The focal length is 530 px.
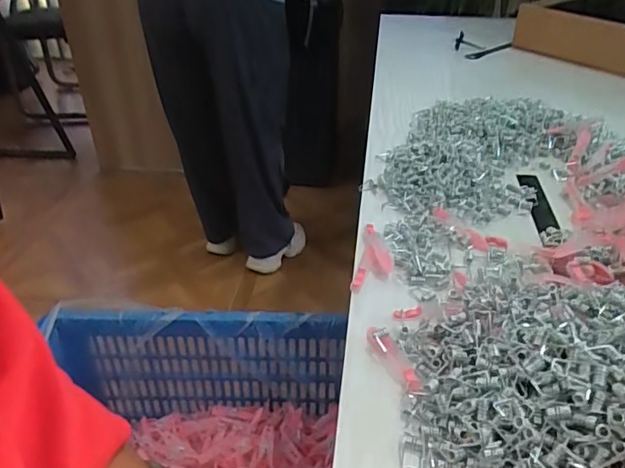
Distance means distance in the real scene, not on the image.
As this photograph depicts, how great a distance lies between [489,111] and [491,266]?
37.0cm

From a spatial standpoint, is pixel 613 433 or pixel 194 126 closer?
pixel 613 433

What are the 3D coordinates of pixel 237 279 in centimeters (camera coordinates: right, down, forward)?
(-24.2, 14.6, 172.6)

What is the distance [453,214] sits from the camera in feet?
1.96

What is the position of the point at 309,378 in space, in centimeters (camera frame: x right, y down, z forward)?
(-0.7, 28.2, 104.4)

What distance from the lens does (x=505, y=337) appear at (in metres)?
0.39

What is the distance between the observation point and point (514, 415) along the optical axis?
1.109ft

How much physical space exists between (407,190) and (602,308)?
11.02 inches

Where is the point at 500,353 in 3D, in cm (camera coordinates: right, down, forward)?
(13.2, 8.4, 38.0)

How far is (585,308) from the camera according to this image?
39.8cm

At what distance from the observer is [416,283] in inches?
19.76

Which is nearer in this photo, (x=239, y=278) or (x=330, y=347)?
(x=330, y=347)

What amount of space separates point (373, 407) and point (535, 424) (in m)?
0.11

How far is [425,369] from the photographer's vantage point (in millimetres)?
407

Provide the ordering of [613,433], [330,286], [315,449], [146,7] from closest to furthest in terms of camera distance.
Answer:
[613,433]
[315,449]
[146,7]
[330,286]

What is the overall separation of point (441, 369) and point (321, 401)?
728mm

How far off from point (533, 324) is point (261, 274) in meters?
1.37

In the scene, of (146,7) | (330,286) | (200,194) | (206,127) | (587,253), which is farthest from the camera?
(330,286)

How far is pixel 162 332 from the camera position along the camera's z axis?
0.95 meters

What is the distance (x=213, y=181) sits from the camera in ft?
4.55

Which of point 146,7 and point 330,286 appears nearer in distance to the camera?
point 146,7

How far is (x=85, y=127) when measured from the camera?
2.37 meters

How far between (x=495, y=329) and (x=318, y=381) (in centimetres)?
69.0
